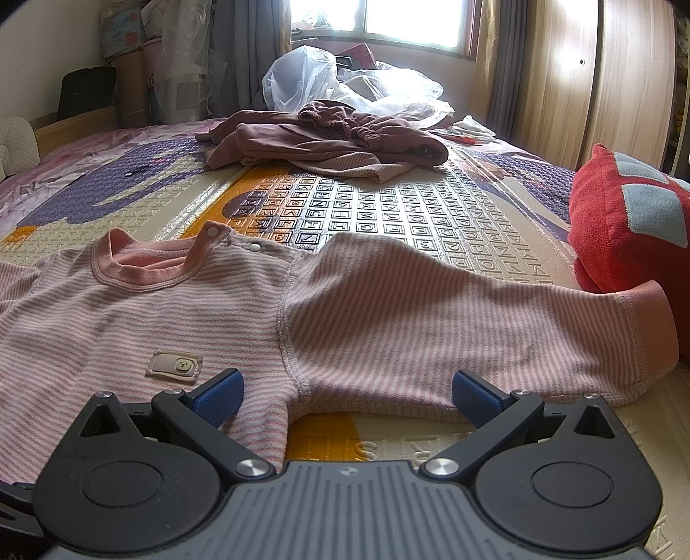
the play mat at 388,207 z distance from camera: 33.0 centimeters
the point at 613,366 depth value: 14.5 centimeters
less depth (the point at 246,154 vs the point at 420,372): the point at 420,372
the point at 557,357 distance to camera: 16.0 centimeters
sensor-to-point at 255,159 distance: 44.8 centimeters
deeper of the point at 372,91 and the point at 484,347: the point at 372,91
